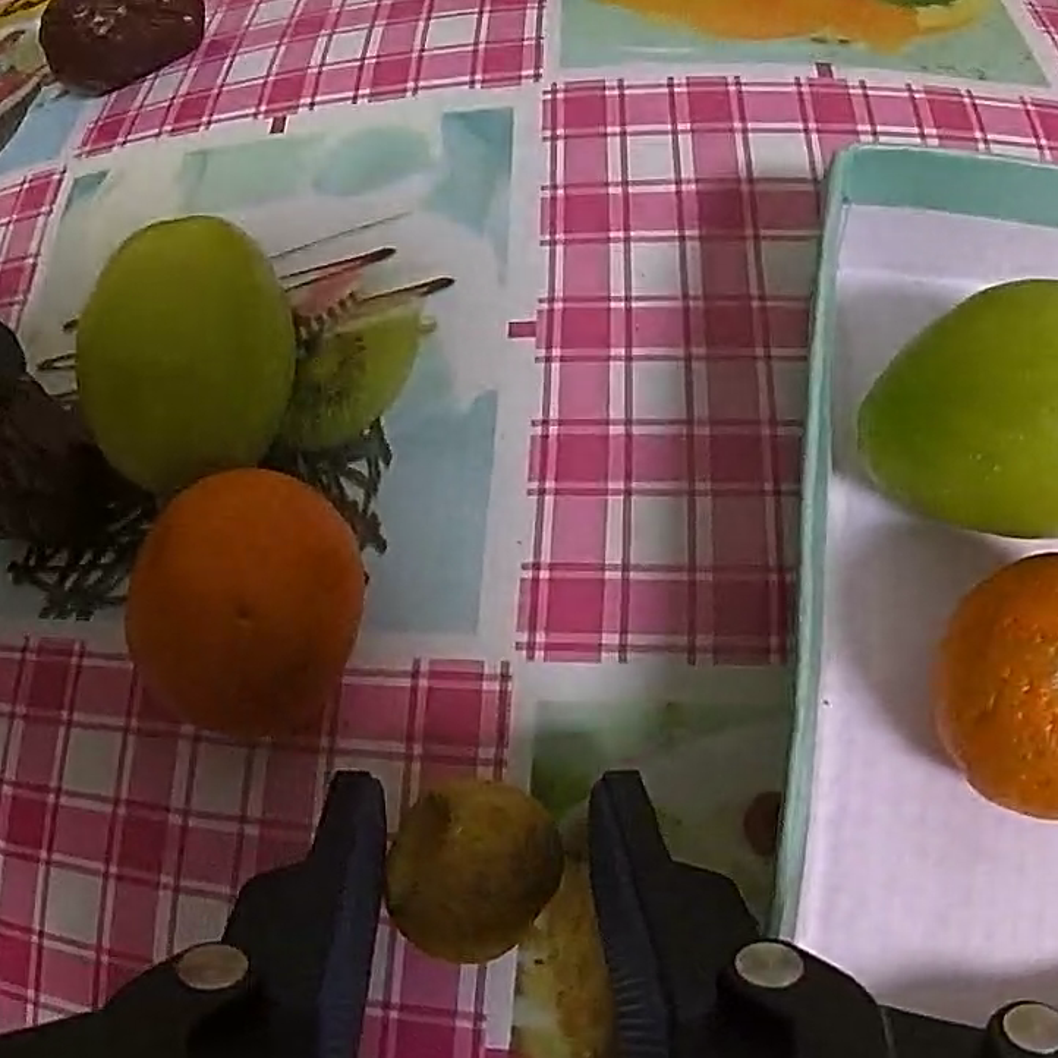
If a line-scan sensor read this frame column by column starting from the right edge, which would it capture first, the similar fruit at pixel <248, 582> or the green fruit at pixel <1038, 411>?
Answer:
the green fruit
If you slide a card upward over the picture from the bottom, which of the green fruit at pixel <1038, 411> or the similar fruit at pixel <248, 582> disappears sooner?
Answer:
the similar fruit
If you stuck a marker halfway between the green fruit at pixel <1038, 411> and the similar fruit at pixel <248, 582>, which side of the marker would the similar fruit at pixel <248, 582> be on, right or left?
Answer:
left
